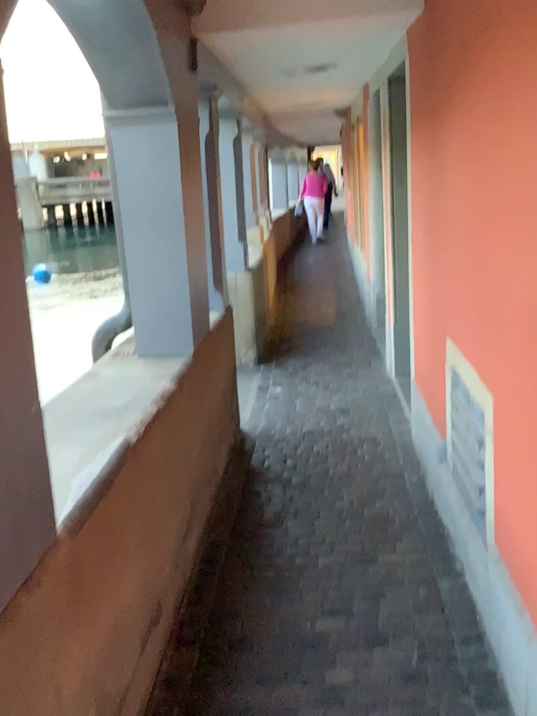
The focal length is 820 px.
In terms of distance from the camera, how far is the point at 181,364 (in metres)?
3.26

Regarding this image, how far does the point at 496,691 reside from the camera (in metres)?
2.17

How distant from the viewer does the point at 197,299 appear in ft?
12.4

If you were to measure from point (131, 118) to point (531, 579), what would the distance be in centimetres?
220

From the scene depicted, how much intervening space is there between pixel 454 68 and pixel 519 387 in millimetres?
1205

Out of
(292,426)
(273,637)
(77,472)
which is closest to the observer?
(77,472)

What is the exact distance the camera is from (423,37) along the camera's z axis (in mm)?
3077

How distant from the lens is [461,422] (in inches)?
111

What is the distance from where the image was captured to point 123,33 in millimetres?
2747

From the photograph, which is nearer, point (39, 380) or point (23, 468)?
point (23, 468)

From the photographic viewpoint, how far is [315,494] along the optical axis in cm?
362

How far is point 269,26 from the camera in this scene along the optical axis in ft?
11.5

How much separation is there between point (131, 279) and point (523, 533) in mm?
1966

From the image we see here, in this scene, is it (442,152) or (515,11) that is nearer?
(515,11)

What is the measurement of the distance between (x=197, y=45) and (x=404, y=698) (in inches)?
112

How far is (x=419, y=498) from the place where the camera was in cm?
351

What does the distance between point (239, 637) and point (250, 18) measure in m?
2.50

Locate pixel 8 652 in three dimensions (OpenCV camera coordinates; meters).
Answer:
(-0.44, 0.49, 1.35)

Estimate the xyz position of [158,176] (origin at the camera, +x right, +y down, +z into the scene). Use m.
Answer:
(-0.43, -0.71, 3.22)

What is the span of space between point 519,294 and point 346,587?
1.30m

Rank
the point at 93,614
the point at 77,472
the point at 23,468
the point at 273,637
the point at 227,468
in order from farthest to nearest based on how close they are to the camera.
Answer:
the point at 227,468, the point at 273,637, the point at 77,472, the point at 93,614, the point at 23,468

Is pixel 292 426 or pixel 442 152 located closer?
pixel 442 152

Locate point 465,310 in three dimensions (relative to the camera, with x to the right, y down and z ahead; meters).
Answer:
(0.64, -0.15, 2.67)
